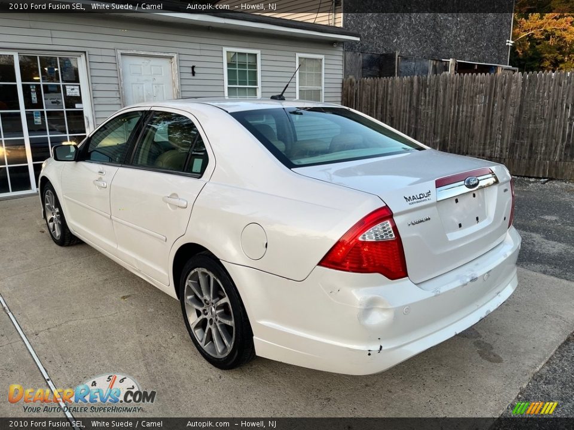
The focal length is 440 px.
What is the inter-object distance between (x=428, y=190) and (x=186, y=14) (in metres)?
7.85

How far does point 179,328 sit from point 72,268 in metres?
1.73

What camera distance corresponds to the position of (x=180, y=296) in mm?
2959

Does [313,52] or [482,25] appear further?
[482,25]

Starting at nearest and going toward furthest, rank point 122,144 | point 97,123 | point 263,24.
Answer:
1. point 122,144
2. point 97,123
3. point 263,24

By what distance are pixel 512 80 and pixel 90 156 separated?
8.46 meters

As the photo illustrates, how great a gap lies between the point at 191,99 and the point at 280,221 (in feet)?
5.56

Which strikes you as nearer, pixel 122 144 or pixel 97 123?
pixel 122 144

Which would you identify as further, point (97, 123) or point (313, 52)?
point (313, 52)

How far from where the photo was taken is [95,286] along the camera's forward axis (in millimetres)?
3936

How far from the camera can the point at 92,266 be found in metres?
4.39

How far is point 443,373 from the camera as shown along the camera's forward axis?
2721mm

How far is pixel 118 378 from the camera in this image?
2.68 metres

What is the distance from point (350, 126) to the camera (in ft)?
10.7

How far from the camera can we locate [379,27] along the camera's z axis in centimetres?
1435

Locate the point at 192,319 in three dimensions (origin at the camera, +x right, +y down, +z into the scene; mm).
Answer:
(-615, 685, 2898)

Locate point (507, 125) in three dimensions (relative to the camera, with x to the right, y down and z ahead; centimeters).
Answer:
(464, -189, 931)

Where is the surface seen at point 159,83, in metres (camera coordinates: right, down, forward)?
(-2.60, -2.69, 9.09)

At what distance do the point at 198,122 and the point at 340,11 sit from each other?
12.0 meters

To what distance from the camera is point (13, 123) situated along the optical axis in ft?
24.1

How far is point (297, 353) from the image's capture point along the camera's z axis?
2230mm

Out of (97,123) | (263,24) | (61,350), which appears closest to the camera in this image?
(61,350)

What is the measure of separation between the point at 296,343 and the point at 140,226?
5.15ft
